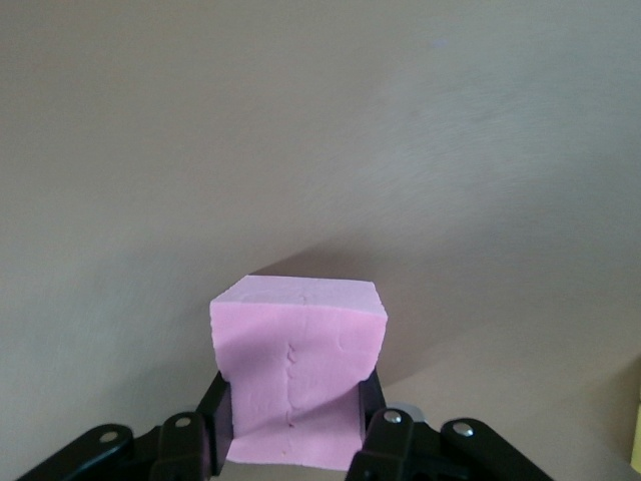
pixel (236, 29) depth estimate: 0.189 meters
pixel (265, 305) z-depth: 0.131 meters
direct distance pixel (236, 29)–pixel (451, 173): 0.127 meters
